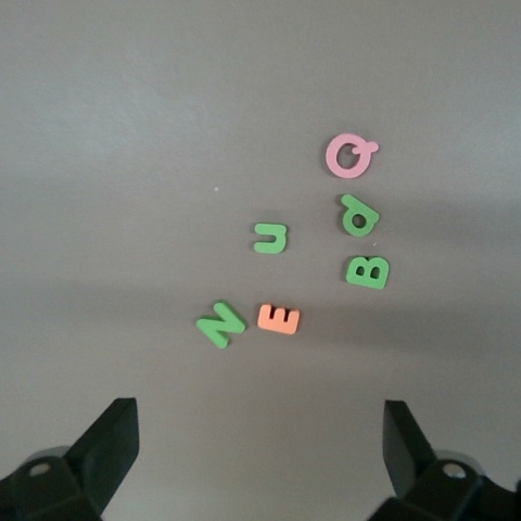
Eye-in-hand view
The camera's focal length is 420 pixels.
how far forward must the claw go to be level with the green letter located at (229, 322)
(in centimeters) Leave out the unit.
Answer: 18
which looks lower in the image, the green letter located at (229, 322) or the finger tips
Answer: the finger tips
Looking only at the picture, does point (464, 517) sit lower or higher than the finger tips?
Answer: lower
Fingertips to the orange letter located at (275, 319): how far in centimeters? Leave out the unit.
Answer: 18
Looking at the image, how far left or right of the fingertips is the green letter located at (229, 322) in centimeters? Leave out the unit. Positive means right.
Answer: -4
